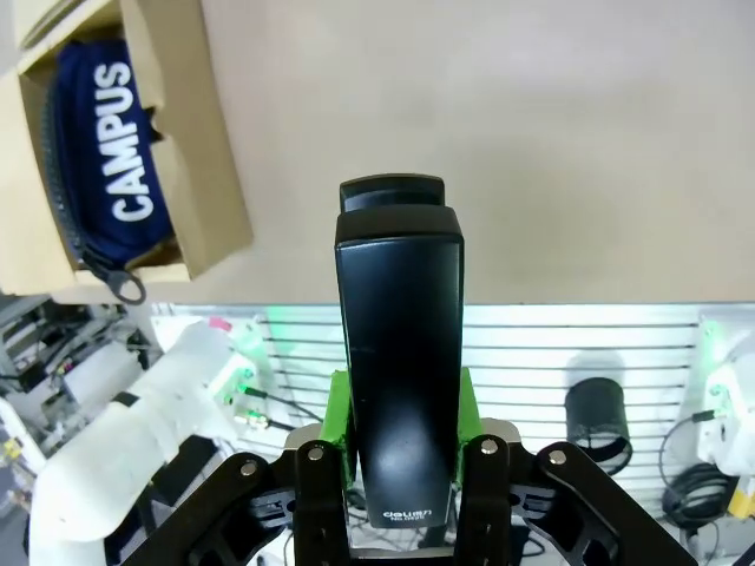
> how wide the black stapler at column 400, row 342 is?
approximately 27 millimetres
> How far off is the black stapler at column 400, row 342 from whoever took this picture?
approximately 97 millimetres
